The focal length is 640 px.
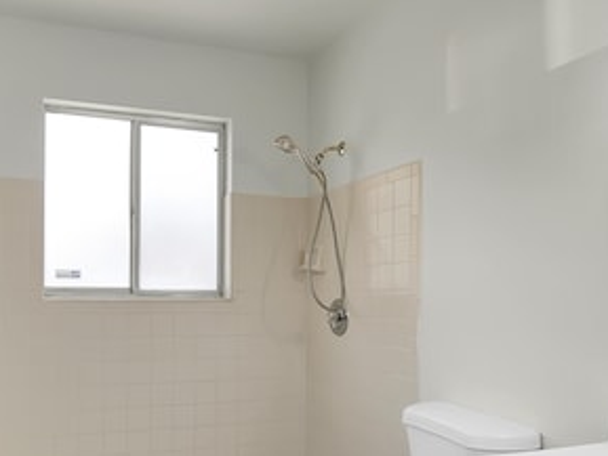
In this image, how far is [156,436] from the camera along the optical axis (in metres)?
2.77

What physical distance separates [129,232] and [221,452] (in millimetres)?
1125

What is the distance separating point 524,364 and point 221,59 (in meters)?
1.96

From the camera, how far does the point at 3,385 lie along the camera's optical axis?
2499 millimetres

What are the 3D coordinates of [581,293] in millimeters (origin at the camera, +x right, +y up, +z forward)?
(726, -182, 1782)

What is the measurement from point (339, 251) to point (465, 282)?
0.82 m

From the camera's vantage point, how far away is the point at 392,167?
2591 millimetres

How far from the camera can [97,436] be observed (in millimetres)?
2656

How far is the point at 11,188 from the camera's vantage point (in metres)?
2.61

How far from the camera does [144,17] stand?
9.04ft

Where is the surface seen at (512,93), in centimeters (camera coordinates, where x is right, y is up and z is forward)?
(61, 39, 206)

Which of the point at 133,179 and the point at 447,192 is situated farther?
the point at 133,179

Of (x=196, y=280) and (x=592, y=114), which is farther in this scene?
(x=196, y=280)

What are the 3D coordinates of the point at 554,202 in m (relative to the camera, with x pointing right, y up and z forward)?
(0.68, 0.06, 1.89)

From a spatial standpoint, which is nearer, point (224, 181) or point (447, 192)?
point (447, 192)

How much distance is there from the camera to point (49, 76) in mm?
2729

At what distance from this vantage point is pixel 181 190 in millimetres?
3059

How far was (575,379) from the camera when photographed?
5.79ft

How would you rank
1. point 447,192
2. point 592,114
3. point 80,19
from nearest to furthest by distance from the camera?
point 592,114 → point 447,192 → point 80,19

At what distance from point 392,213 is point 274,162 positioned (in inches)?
32.2

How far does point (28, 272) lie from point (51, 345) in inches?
13.0

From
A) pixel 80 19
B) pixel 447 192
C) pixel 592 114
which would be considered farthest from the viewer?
pixel 80 19

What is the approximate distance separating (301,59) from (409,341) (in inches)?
61.6
